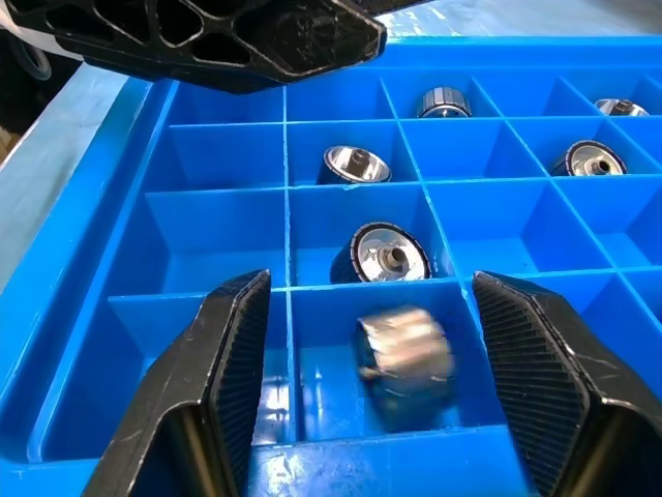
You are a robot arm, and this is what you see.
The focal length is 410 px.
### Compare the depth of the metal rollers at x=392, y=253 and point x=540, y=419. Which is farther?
The metal rollers at x=392, y=253

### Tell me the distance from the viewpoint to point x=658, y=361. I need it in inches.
4.4 in

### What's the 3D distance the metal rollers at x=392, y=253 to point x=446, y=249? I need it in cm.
1.8 cm

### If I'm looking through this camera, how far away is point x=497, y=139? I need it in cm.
19.0 cm

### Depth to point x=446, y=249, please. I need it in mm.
134 mm

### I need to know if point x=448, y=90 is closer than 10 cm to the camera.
No

